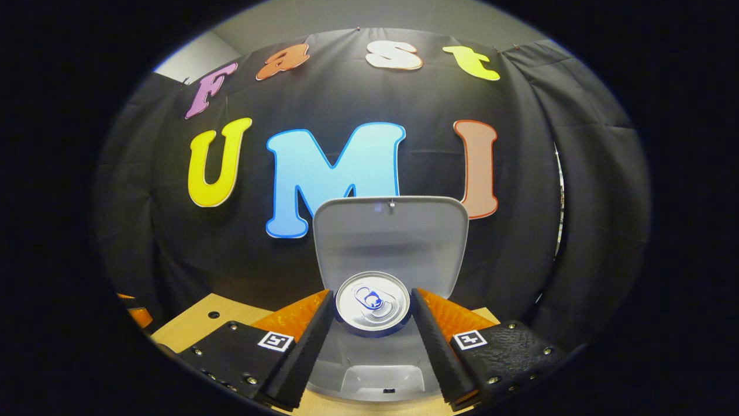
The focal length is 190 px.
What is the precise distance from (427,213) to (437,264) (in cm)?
8.7

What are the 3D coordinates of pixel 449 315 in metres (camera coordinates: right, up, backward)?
(0.052, -0.079, -0.094)

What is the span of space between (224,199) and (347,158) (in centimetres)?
37.4

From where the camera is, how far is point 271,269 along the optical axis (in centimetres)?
45.6

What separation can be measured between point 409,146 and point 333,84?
296 mm

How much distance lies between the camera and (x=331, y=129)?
405 mm

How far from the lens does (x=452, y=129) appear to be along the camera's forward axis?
39.9 centimetres

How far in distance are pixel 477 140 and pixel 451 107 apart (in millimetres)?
123

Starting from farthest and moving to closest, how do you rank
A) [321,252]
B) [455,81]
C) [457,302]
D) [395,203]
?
[457,302] > [455,81] > [321,252] > [395,203]

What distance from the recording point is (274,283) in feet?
1.530

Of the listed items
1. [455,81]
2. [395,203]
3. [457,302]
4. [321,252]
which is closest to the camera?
[395,203]

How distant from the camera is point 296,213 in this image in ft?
1.366

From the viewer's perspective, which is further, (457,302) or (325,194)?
(457,302)

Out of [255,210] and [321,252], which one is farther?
[255,210]

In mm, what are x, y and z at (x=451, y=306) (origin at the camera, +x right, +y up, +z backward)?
(58, -79, -105)

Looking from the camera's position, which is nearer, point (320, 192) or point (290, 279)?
point (320, 192)

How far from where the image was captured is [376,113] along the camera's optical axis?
40.1cm

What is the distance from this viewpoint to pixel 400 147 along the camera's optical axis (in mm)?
403

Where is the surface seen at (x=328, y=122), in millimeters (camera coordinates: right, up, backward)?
(-99, 237, -404)

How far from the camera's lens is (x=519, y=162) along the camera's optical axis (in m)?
0.416

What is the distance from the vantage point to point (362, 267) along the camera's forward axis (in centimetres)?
24.5

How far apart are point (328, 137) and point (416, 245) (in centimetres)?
34.0

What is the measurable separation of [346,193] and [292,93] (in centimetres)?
37.4
